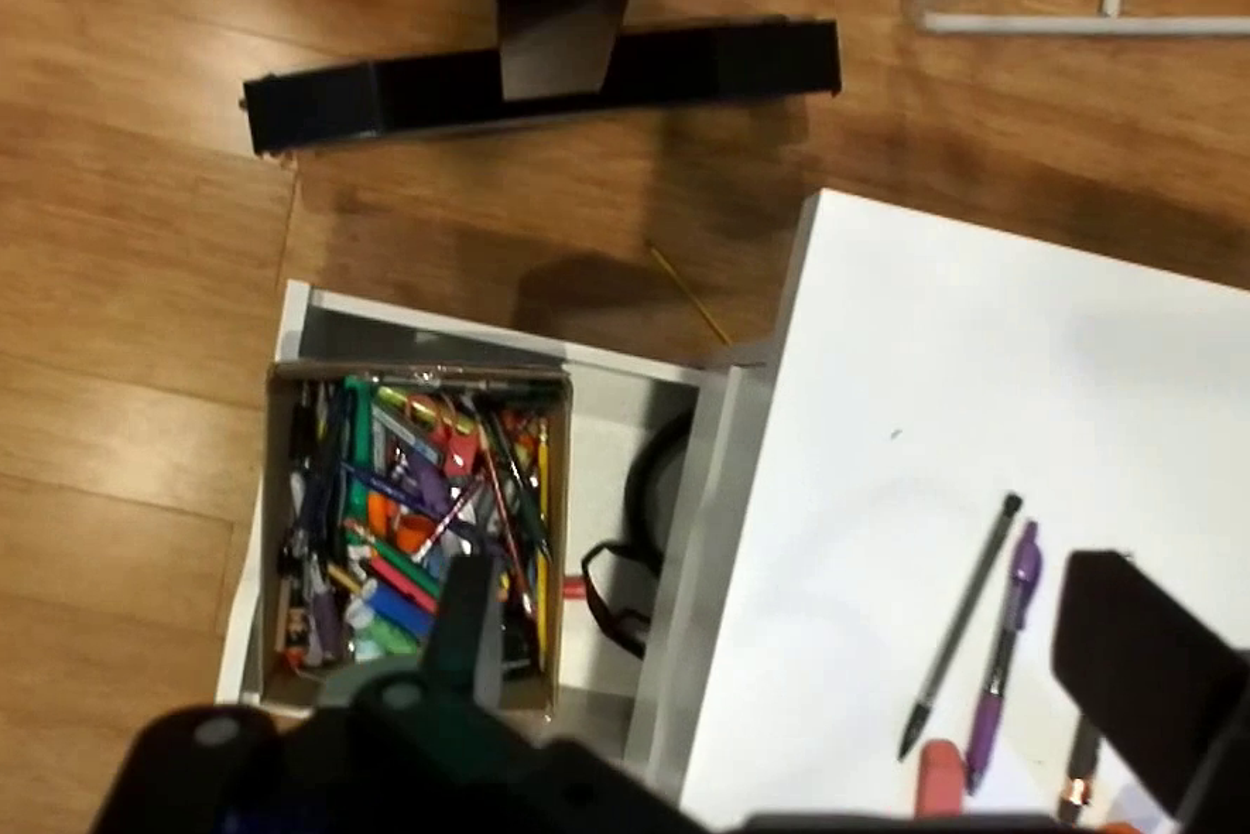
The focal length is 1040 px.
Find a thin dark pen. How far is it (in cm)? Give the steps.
Pixel: (959, 625)
Endpoints: (899, 760), (1016, 493)
Apparent size = sqrt((1016 - 899)**2 + (760 - 493)**2) = 292 px
Actual size ~ 14.7 cm
Distance = focal length * actual size / apparent size = 1040 * 14.7 / 292 = 52.4 cm
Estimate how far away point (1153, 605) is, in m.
0.14
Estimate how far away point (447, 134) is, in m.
1.20
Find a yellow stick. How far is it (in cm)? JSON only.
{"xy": [688, 293], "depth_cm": 124.1}
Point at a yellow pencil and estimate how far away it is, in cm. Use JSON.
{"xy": [543, 536], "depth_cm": 74.5}
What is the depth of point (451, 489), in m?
0.74
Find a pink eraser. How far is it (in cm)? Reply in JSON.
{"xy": [939, 778], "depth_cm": 52.3}
